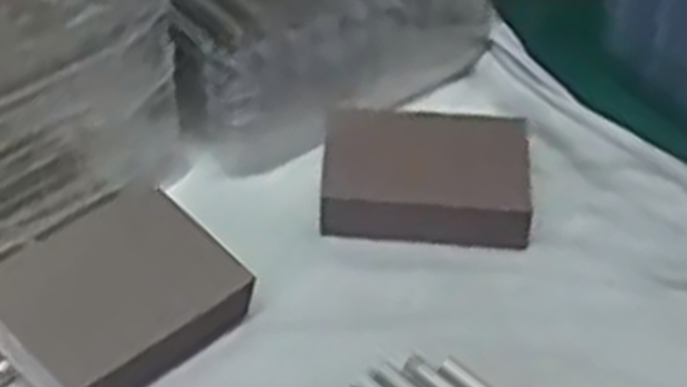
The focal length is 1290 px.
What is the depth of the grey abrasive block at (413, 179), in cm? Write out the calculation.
Opposite edges: (321, 170), (531, 185)
Actual size ≈ 9.9 cm
Size in the image = √((531 - 321)² + (185 - 170)²) = 211 px
Distance = focal length × actual size / size in the image = 1290 × 9.9 / 211 = 60.5 cm
